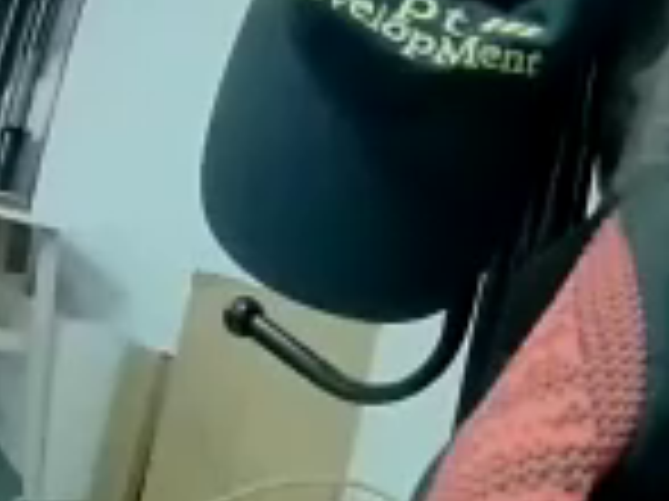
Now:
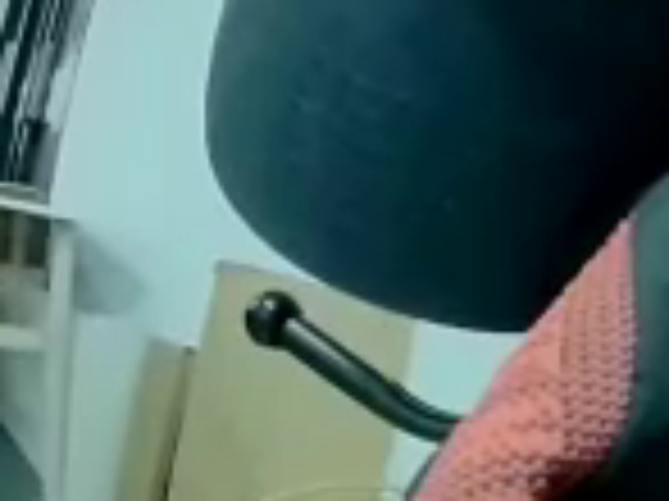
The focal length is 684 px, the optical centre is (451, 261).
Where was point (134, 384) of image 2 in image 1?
[111, 387]
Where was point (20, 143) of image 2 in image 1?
[1, 150]
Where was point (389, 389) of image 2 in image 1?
[327, 368]
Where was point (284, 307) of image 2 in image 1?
[253, 309]
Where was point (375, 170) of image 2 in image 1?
[306, 230]
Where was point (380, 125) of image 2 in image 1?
[309, 205]
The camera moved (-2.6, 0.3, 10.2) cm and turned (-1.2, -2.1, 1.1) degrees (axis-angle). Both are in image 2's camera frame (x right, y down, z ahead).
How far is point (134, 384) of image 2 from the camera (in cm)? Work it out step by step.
In image 1: (111, 387)
Lens distortion: too large to triangulate
Depth by eye ≈ 163.6 cm
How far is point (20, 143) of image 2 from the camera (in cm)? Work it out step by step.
In image 1: (1, 150)
Lens distortion: too large to triangulate
Depth by eye ≈ 365.7 cm
